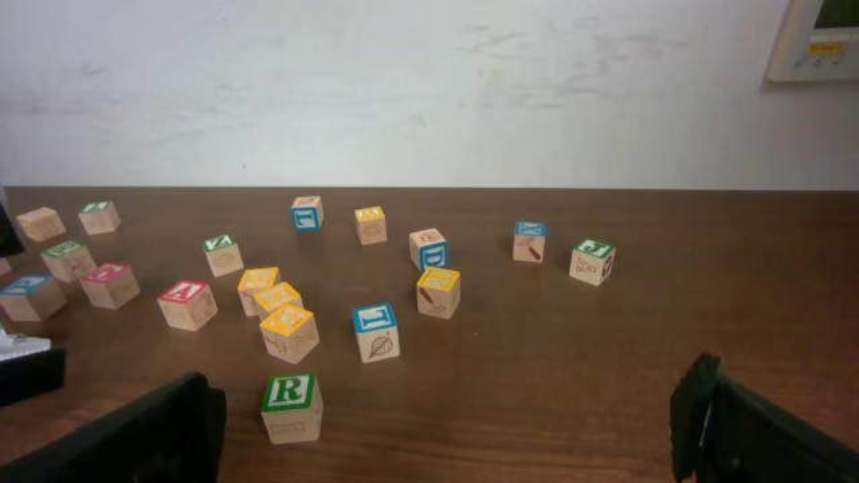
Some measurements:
### Would the centre of the photo get closer to the block located at [293, 396] if the block located at [293, 396] were nudged slightly rightward?
1. yes 2. no
1. yes

### If the robot grabbed at the view's centre and missed the block located at [293, 396], which way should the next attempt move, left or right?
1. right 2. left
2. left

